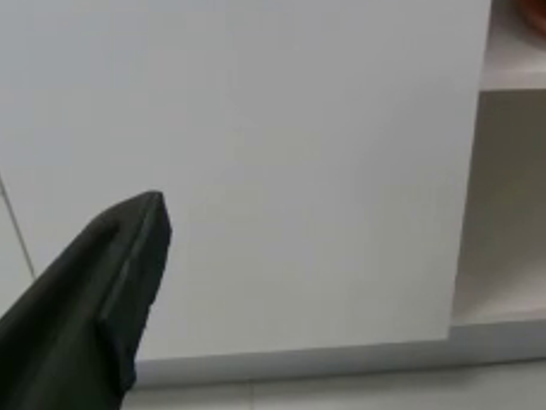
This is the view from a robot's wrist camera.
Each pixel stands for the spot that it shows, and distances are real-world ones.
> The point at 3,257 from the point at 240,159, distance?
230 millimetres
> What's the distance from my viewpoint to the point at 202,135?
644 millimetres
> how far is it the point at 298,207 to the point at 267,197
28 millimetres
> distance from camera to the point at 240,159?
655 millimetres
> Looking at this photo, what's the depth of the point at 298,207?
680 millimetres
